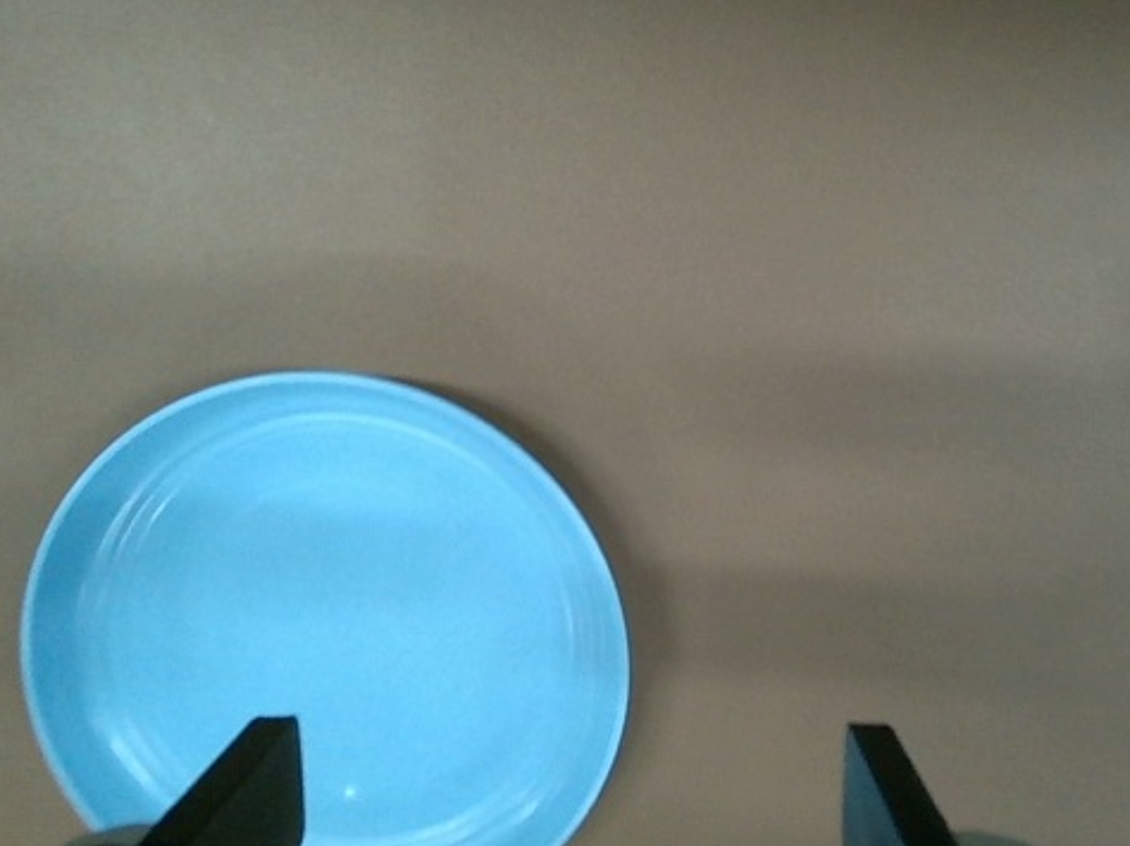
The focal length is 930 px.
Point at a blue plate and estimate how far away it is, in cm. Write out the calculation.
Pixel: (327, 549)
Endpoints: (73, 489), (588, 808)
Apparent size = √((588 − 73)² + (808 − 489)²) = 606 px
Physical size ≈ 20.1 cm
Depth = focal length × physical size ÷ apparent size = 930 × 20.1 ÷ 606 = 30.8 cm
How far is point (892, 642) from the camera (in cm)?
33.1
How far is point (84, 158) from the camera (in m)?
0.298
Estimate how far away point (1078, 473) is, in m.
0.322
